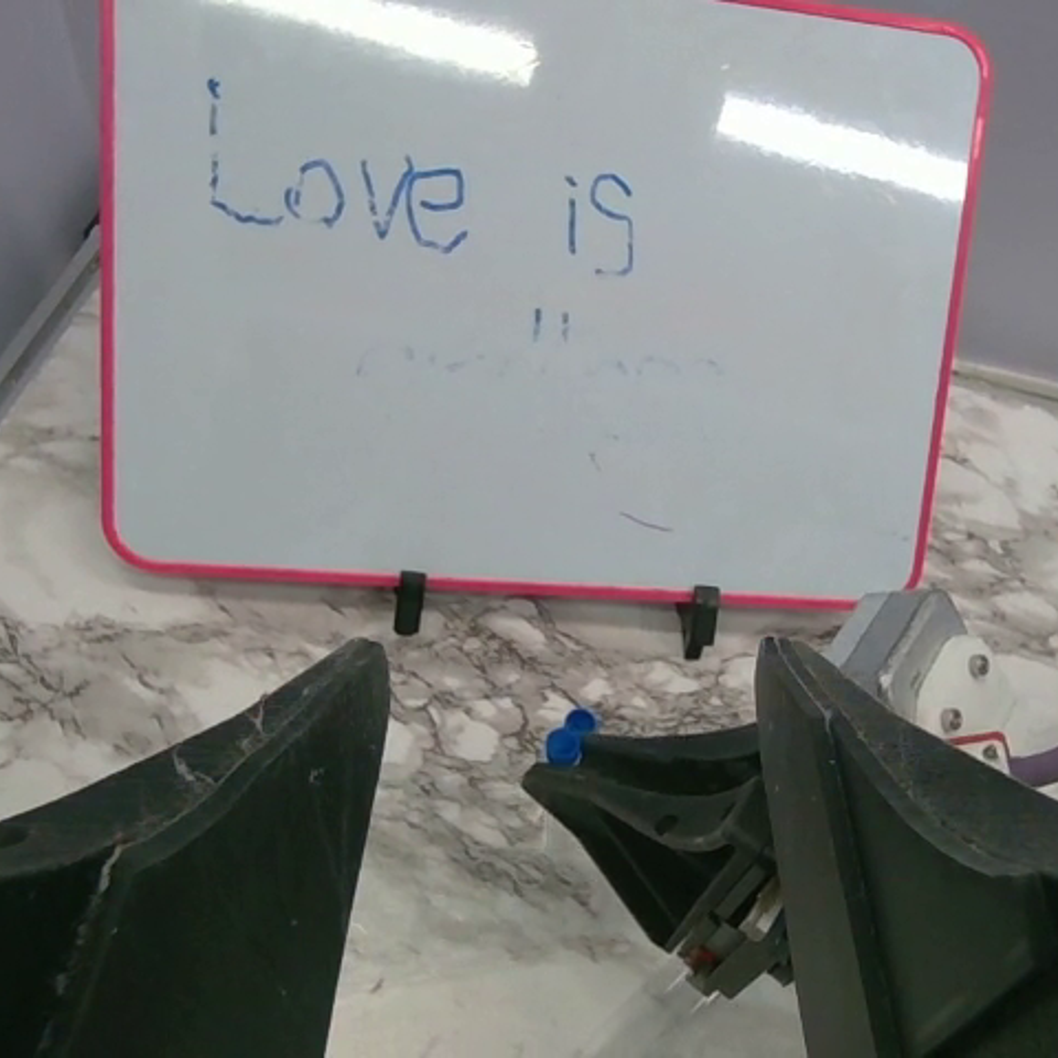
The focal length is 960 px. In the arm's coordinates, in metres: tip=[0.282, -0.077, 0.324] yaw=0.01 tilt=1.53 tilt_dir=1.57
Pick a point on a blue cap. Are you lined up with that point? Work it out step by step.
Blue cap: at (558, 743)
Spot straight below the gripper: (449, 1041)
Gap right in the image ≈ 0.025 m
Gap up in the image ≈ 0.081 m
Image right, in the arm's axes = (cos(yaw), sin(yaw)) = (cos(0.01), sin(0.01)) = (1.000, 0.010)
Image up, in the arm's axes = (-sin(yaw), cos(yaw)) = (-0.010, 1.000)
Move = gap right × image right + gap up × image up = 0.025 × (1.000, 0.010) + 0.081 × (-0.010, 1.000) = (0.024, 0.081) m
New position = tip + move = (0.282, -0.077) + (0.024, 0.081) = (0.306, 0.004) m
Length of the move = √(0.024² + 0.081²) = 0.084 m
Lined up (within 0.02 m)? 0.084 ≥ 0.02, so no
